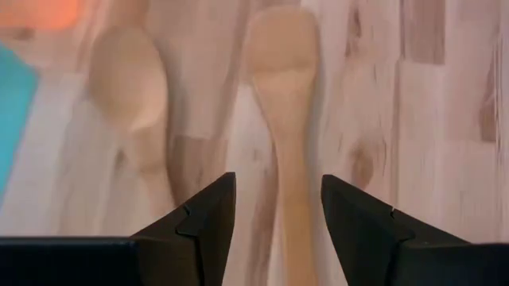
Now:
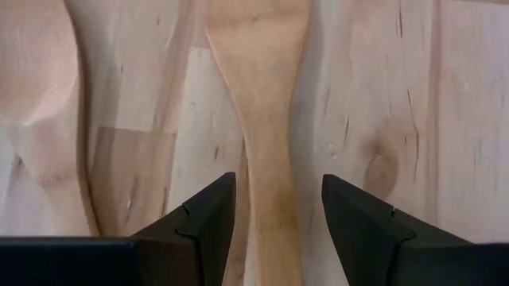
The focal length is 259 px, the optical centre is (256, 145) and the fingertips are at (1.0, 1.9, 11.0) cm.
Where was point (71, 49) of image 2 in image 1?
[161, 83]
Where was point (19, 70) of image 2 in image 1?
[125, 95]
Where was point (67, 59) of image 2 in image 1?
[158, 90]
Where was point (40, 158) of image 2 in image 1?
[139, 154]
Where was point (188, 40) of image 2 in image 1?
[237, 79]
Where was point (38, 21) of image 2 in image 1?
[140, 64]
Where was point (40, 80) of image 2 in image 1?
[140, 102]
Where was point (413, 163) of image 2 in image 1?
[383, 163]
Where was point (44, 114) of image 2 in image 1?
[142, 125]
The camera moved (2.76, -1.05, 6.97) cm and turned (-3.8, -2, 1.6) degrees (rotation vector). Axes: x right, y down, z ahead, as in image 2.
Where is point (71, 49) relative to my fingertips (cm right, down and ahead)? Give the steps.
Match in image 1: (161, 83)
Lens distortion: small
Without the rotation = (161, 83) rotated by (3.8, 2, -1.6) degrees = (168, 68)
Disparity in x = 168 - 71 = 97 px
Pixels from centre = 168 - 256 = -88 px
Depth = (focal length * move right - pixels from centre * move ahead) / disparity = (259 * 2.76 - (-88) * 6.97) / 97 = (714.84 - (-613.36)) / 97 = 1328.2 / 97 = 13.7 cm
Right of the camera ~ -9.9 cm
Down from the camera ~ -5.2 cm
From the fingertips = (right, down, depth) - fingertips = (-9.9, -5.2, 13.7) - (1.0, 1.9, 11.0) = (-10.9, -7.1, 2.7) cm
Would the fingertips close on that exact spot? no
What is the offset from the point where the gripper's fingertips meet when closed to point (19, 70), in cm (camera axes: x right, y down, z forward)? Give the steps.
Match in image 1: (125, 95)
Lens distortion: small
Without the rotation = (125, 95) rotated by (3.8, 2, -1.6) degrees = (133, 82)
Disparity in x = 133 - 19 = 114 px
Pixels from centre = 133 - 256 = -123 px
Depth = (focal length * move right - pixels from centre * move ahead) / disparity = (259 * 2.76 - (-123) * 6.97) / 114 = (714.84 - (-857.31)) / 114 = 1572.15 / 114 = 13.8 cm
Right of the camera ~ -12.8 cm
Down from the camera ~ -4.1 cm
From the fingertips = (right, down, depth) - fingertips = (-12.8, -4.1, 13.8) - (1.0, 1.9, 11.0) = (-13.8, -6.0, 2.8) cm
Would the fingertips close on that exact spot? no
